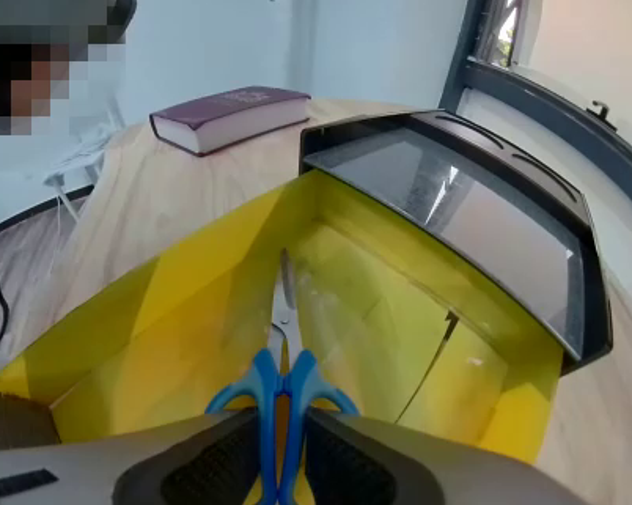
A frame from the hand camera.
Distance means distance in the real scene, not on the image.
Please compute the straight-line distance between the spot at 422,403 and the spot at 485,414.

1.7 inches

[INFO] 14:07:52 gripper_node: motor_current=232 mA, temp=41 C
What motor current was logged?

The logged motor current was 232 mA.

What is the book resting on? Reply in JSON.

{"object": "book", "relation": "on", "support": "wooden table"}

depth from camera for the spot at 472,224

5.3 inches

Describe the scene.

A gripper holds a pair of blue-handled scissors over an open yellow box on a light wooden table. A thick, dark purple book lies further back on the table, and a black-framed item with a clear panel sits at the right edge of the box. Behind them are pale walls and part of a dark-framed window.

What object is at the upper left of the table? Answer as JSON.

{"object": "book"}

